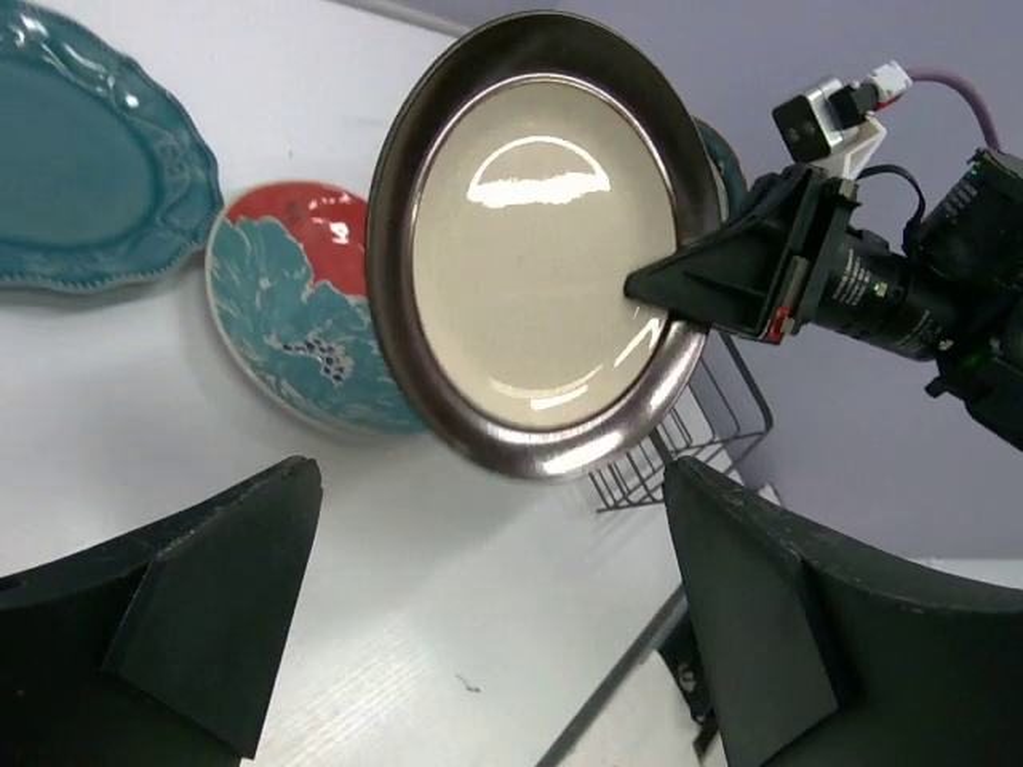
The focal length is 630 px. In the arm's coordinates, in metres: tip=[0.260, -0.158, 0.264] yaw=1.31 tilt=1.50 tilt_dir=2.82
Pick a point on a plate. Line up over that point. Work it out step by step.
Plate: pixel (112, 198)
Where the gripper would land: (163, 643)
Offset right in the image ≈ -0.104 m
Offset up in the image ≈ 0.241 m
Image right, in the arm's axes = (cos(yaw), sin(yaw)) = (cos(1.31), sin(1.31)) = (0.258, 0.966)
Image up, in the arm's axes = (-sin(yaw), cos(yaw)) = (-0.966, 0.258)
Move = offset right × image right + offset up × image up = -0.104 × (0.258, 0.966) + 0.241 × (-0.966, 0.258) = (-0.260, -0.038) m
Goal = tip + move = (0.260, -0.158) + (-0.260, -0.038) = (0.000, -0.196) m
Length of the move = √((-0.260)² + (-0.038)²) = 0.263 m
Lined up already (within 0.02 m)? 0.263 ≥ 0.02, so no
